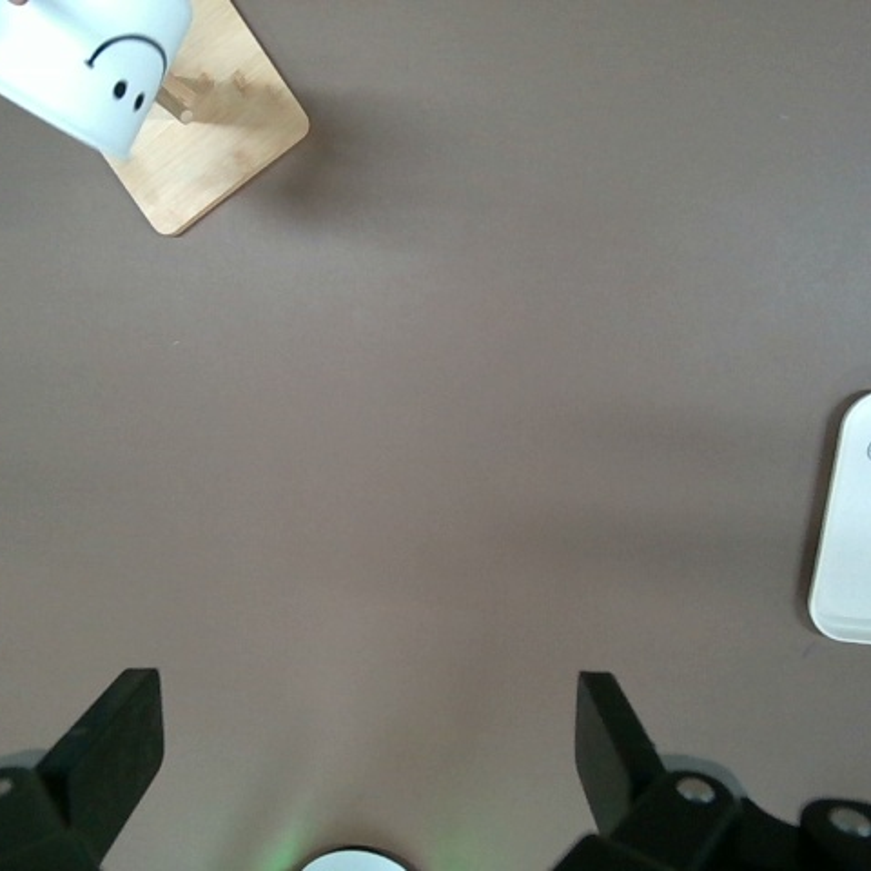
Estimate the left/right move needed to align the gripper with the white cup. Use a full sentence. The left-right offset of the white cup with respect to the end effector is 140 mm to the left.
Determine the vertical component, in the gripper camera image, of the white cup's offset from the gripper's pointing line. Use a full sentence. The up/down offset of the white cup from the tool axis, in the end effector's frame, is 220 mm up.
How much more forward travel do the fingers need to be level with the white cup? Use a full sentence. The forward offset of the white cup from the gripper's fingertips along the gripper's pointing direction is 172 mm.
